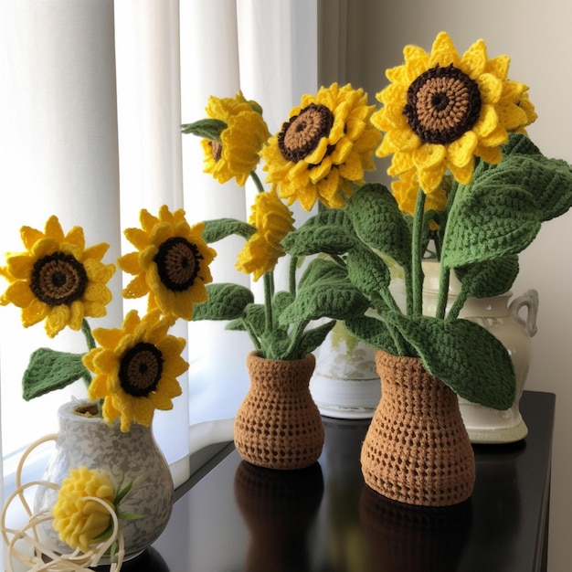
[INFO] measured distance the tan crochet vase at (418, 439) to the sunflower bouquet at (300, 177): 254 millimetres
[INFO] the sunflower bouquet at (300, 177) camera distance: 914 millimetres
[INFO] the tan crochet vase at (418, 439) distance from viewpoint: 935 millimetres
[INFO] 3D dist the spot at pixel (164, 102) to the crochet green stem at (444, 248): 325 millimetres
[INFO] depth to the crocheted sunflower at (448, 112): 826 millimetres
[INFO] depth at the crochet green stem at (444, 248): 900 millimetres
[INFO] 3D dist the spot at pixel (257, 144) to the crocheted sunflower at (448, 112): 226 millimetres
